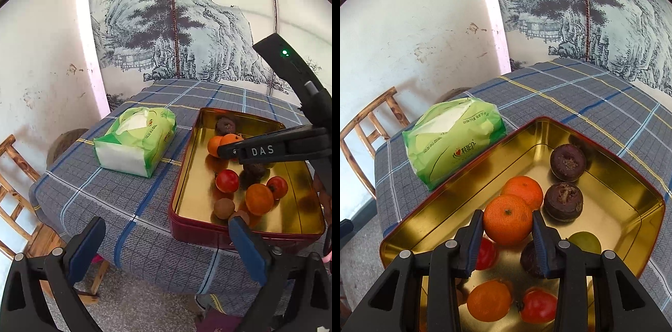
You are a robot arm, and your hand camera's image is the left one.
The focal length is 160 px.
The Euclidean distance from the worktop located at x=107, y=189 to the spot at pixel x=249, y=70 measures 80.5 cm.
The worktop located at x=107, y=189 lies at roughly 21.2 cm from the camera.
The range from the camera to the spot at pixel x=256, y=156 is 10.6 cm.
